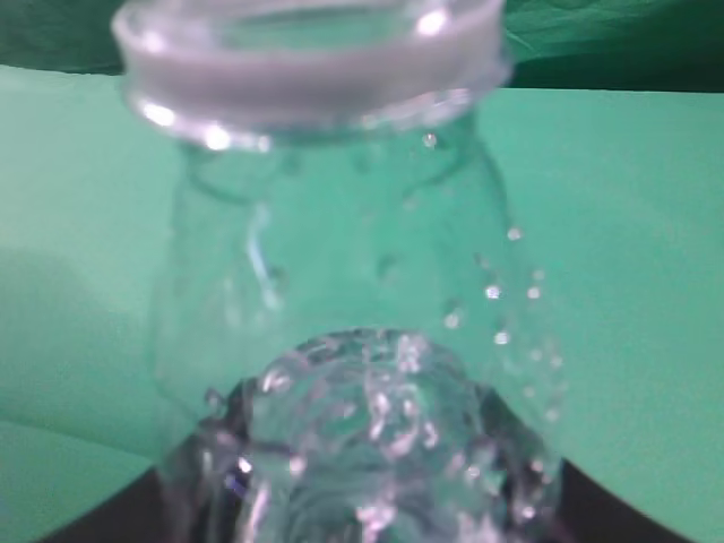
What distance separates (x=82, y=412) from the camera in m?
0.220

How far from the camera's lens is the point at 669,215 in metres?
0.275

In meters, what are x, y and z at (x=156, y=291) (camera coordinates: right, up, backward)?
(-0.102, -0.019, -0.275)

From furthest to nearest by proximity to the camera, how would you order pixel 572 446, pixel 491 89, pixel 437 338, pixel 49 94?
pixel 49 94 → pixel 491 89 → pixel 437 338 → pixel 572 446

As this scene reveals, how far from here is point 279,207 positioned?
0.326m

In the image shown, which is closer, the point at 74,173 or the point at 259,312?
the point at 259,312

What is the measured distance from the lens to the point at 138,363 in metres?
0.237

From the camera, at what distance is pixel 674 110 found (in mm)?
359

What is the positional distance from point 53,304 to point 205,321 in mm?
84

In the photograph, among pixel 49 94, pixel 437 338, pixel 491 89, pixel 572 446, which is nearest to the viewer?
pixel 572 446

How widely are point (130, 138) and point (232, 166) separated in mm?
105

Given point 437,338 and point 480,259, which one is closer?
point 437,338

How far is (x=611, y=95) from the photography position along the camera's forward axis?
38.8 centimetres

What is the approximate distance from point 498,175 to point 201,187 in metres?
0.183

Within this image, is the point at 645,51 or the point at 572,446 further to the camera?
the point at 645,51

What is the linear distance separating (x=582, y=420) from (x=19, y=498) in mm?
196

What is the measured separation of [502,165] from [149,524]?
299 mm

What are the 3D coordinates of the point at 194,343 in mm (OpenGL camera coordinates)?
(-74, -40, -242)

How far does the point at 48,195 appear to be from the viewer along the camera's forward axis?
0.362 meters

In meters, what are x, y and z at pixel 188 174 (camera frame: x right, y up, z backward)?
(-0.115, 0.051, -0.364)

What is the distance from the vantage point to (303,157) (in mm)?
374

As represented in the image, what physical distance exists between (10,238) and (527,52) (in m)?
0.373

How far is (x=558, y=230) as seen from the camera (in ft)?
0.908
